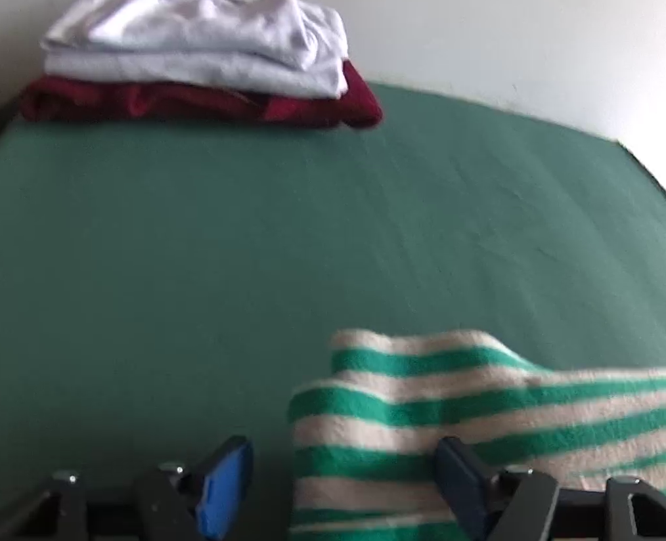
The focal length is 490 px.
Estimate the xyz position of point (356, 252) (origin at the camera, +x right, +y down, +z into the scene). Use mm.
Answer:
(15, -12, 312)

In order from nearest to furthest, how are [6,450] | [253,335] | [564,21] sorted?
[6,450], [253,335], [564,21]

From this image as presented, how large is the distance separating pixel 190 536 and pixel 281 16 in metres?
0.377

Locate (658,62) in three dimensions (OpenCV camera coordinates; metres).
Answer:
(0.480, -0.331, 0.569)

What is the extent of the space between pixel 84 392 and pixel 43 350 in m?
0.035

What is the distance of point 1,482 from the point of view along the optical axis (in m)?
0.156

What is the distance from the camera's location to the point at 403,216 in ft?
1.162

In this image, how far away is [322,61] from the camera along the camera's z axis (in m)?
0.375

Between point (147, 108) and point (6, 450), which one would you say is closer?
point (6, 450)

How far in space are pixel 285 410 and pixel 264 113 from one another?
0.832ft

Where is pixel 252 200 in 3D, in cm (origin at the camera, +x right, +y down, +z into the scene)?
(-5.5, -4.8, 33.0)

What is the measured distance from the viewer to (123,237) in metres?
0.277

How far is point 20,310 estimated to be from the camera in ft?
0.727

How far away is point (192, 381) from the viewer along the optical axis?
0.712 feet

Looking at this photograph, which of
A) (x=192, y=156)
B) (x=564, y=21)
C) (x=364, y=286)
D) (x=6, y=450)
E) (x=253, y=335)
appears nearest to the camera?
(x=6, y=450)

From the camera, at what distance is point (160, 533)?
6.9 cm

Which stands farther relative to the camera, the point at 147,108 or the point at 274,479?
the point at 147,108

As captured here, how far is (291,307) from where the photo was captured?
10.42 inches

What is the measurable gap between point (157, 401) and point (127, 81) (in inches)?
10.62

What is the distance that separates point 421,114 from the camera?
0.515m

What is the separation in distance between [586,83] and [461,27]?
213mm

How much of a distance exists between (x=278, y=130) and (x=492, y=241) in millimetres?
201

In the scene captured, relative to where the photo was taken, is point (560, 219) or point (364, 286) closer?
point (364, 286)
